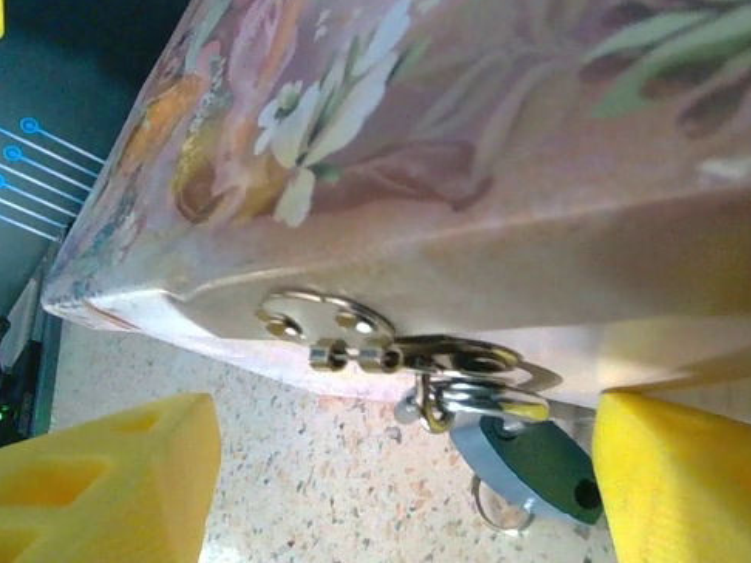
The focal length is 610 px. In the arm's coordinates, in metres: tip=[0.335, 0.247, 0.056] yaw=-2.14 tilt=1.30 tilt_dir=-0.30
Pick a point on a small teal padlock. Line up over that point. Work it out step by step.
Small teal padlock: pixel (526, 461)
Where the gripper would land: (462, 445)
Offset right in the image ≈ 0.006 m
Offset up in the image ≈ -0.001 m
Image right, in the arm's axes = (cos(yaw), sin(yaw)) = (cos(-2.14), sin(-2.14)) = (-0.539, -0.842)
Image up, in the arm's axes = (-sin(yaw), cos(yaw)) = (0.842, -0.539)
Move = offset right · image right + offset up · image up = 0.006 · (-0.539, -0.842) + (-0.001) · (0.842, -0.539) = (-0.004, -0.005) m
New position = tip + move = (0.335, 0.247) + (-0.004, -0.005) = (0.331, 0.242) m
Distance to move = √((-0.004)² + (-0.005)²) = 0.006 m
Lined up before moving (within 0.02 m)? 0.006 < 0.02, so yes
